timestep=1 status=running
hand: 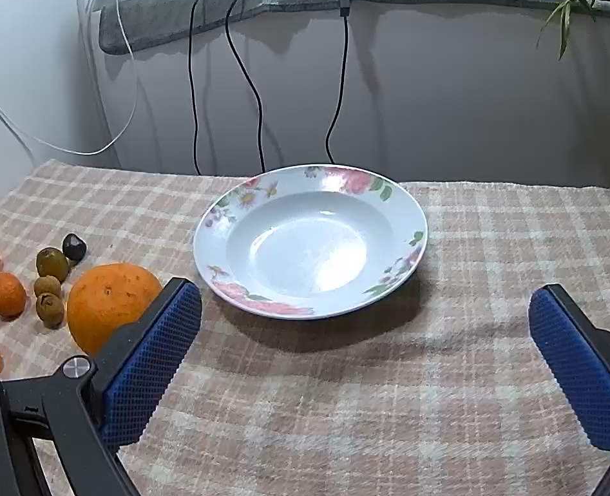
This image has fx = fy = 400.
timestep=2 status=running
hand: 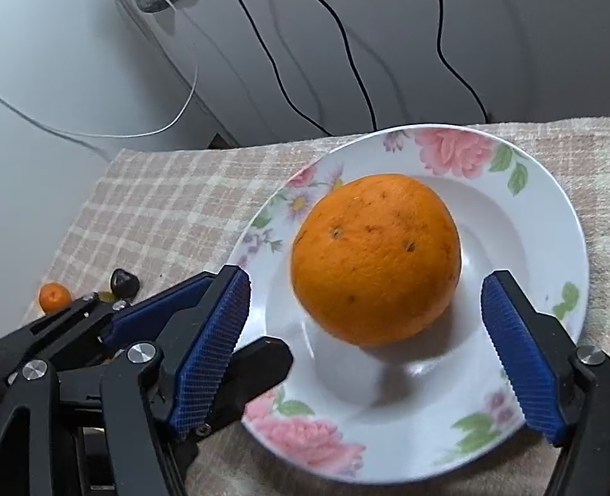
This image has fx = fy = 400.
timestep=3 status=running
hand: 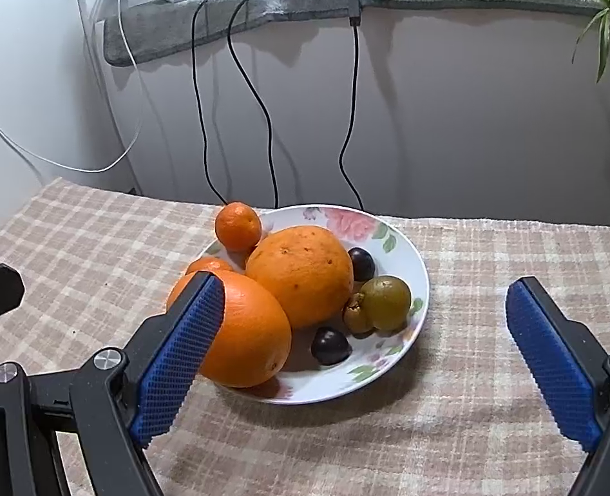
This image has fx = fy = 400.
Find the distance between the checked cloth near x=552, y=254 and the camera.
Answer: I'd say 29.2 centimetres.
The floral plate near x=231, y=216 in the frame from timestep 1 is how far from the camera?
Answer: Roughly 33.4 centimetres.
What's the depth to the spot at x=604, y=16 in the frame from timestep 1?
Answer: I'd say 34.7 centimetres.
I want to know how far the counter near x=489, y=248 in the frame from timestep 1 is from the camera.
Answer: It's 30.5 centimetres away.
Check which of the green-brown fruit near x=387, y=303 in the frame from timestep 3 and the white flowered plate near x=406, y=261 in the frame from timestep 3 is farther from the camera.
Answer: The white flowered plate is further.
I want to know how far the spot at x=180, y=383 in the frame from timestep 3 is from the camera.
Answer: It's about 9.0 centimetres away.
